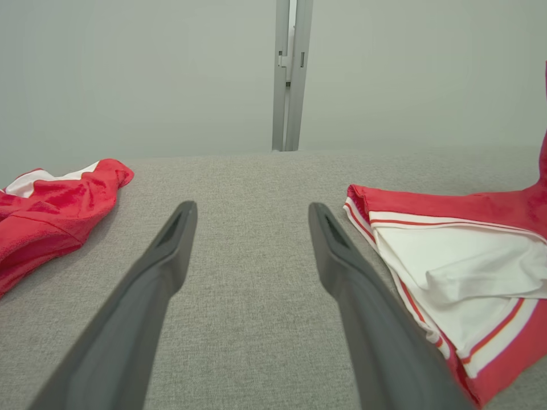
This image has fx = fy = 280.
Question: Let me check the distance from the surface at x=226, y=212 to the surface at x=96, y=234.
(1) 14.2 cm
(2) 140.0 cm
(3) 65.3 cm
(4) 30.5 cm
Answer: 1

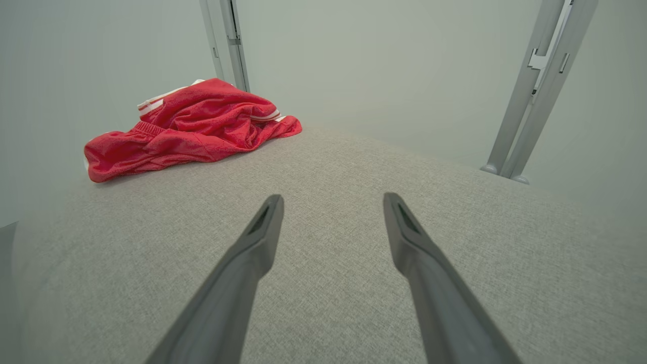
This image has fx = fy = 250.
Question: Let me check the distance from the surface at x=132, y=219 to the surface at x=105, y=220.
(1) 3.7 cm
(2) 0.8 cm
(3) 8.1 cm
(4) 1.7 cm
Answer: 1

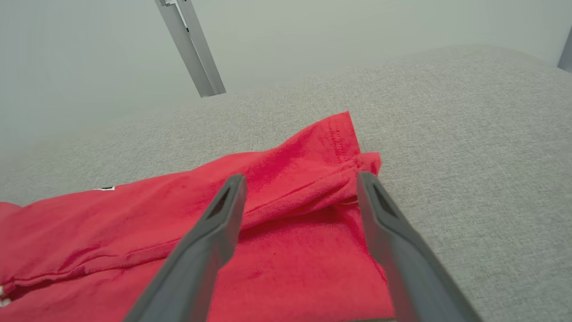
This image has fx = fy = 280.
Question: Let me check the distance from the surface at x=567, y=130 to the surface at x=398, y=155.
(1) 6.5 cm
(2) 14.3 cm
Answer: 2

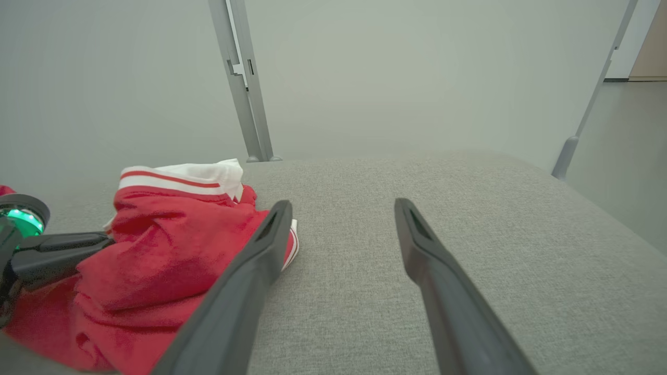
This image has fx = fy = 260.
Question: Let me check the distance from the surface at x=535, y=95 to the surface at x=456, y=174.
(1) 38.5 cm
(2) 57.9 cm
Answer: 2

